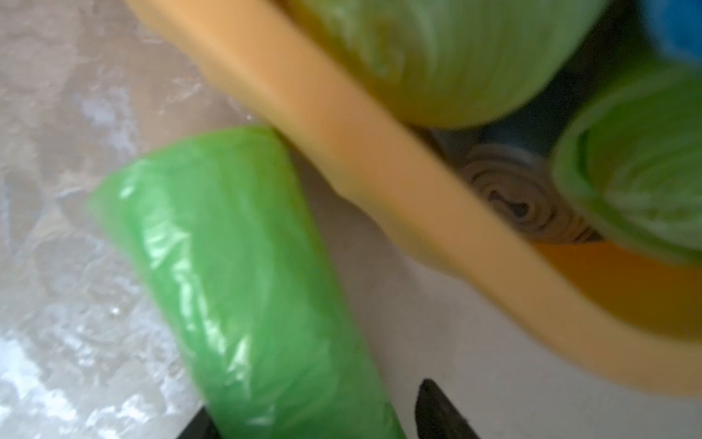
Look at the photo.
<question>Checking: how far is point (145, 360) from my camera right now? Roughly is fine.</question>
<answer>4 in.</answer>
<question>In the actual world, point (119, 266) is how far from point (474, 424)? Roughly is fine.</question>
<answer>6 in.</answer>
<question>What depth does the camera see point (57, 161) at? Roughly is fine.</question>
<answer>3 in.</answer>
